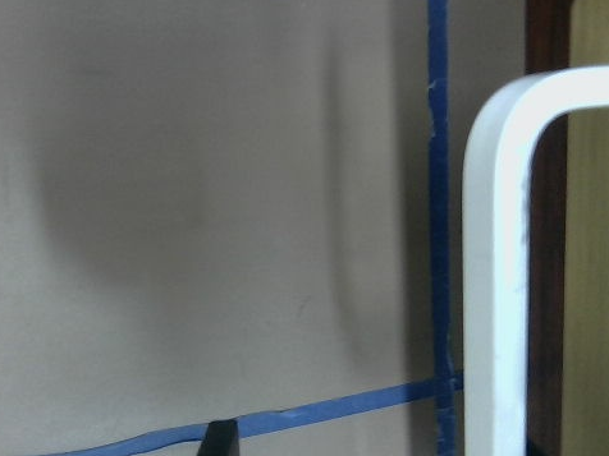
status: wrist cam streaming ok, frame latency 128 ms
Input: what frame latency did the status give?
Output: 128 ms
Input: Along the viewing direction, how far away is the white bent handle located at <497, 309>?
Output: 14.0 centimeters.
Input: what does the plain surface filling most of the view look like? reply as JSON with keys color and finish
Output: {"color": "greyish beige", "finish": "smooth, matte"}
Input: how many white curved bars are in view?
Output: There is one white curved bar.
Input: Can you tell me whether the point at <521, 353> or the point at <87, 311> is closer to the camera?
Output: The point at <521, 353>.
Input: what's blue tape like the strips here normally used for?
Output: masking or marking off areas
